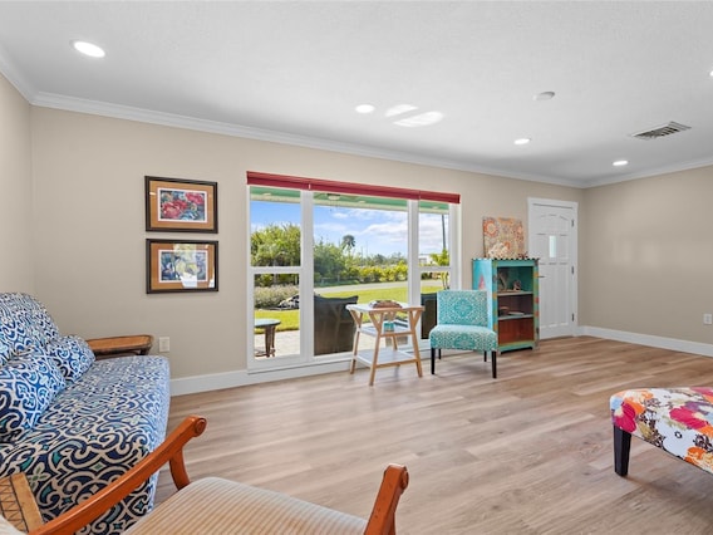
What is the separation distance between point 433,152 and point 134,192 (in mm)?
3020

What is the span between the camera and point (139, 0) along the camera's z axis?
1812 mm

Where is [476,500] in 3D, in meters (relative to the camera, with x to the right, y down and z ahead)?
(0.58, 1.13, 1.82)

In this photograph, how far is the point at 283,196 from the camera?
3.77m

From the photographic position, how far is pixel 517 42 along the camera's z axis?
211cm

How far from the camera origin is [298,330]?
388 centimetres

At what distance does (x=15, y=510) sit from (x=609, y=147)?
16.9 ft

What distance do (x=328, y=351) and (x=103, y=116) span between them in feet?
9.45

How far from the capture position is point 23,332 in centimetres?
197

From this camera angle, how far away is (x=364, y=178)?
412cm

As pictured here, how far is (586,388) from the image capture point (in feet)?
11.1

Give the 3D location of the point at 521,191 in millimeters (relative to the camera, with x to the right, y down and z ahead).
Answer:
(2332, -1071, 5312)

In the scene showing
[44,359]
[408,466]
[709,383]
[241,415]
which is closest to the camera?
[44,359]

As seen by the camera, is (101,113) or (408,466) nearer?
(408,466)

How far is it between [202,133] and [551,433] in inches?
142

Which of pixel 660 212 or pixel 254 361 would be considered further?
pixel 660 212

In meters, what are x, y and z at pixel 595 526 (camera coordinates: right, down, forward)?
(1.04, 1.13, 1.63)

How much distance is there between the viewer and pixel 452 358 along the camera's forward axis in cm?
450

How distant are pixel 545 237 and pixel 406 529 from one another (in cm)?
496

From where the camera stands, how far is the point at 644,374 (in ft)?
12.4

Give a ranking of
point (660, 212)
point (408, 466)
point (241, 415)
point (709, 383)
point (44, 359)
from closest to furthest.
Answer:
point (44, 359)
point (408, 466)
point (241, 415)
point (709, 383)
point (660, 212)

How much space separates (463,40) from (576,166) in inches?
142
